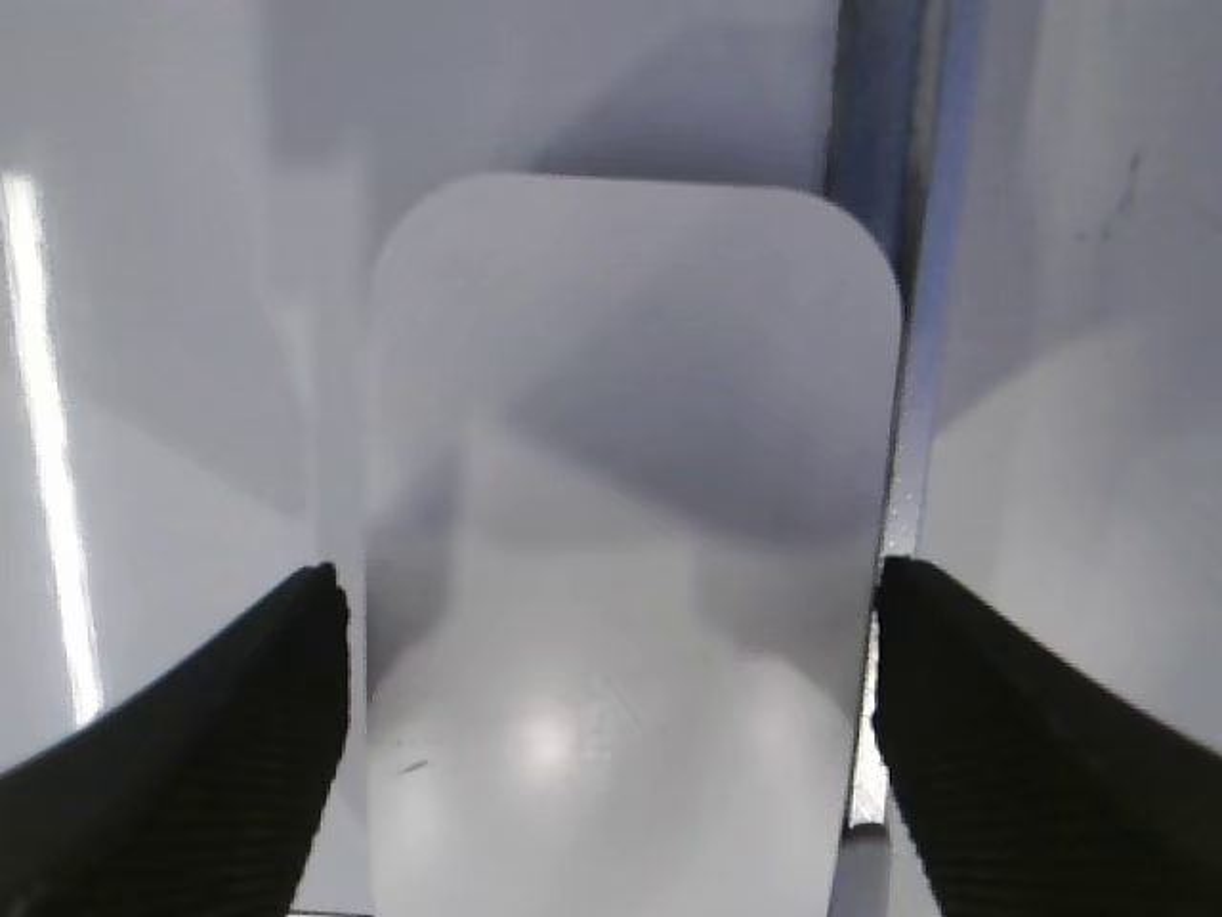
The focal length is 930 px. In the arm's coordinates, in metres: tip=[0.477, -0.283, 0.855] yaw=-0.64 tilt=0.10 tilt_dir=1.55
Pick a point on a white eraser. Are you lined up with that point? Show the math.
White eraser: pixel (631, 572)
Where the gripper would land: (606, 620)
Gap right in the picture ≈ 0.003 m
Gap up in the picture ≈ 0.011 m
Picture right, in the arm's axes = (cos(yaw), sin(yaw)) = (cos(-0.64), sin(-0.64)) = (0.802, -0.597)
Picture up, in the arm's axes = (-sin(yaw), cos(yaw)) = (0.597, 0.802)
Move = gap right × picture right + gap up × picture up = 0.003 × (0.802, -0.597) + 0.011 × (0.597, 0.802) = (0.009, 0.007) m
Target = tip + move = (0.477, -0.283) + (0.009, 0.007) = (0.486, -0.276) m
Length of the move = √(0.009² + 0.007²) = 0.011 m
Lined up (within 0.02 m)? 0.011 < 0.02, so yes
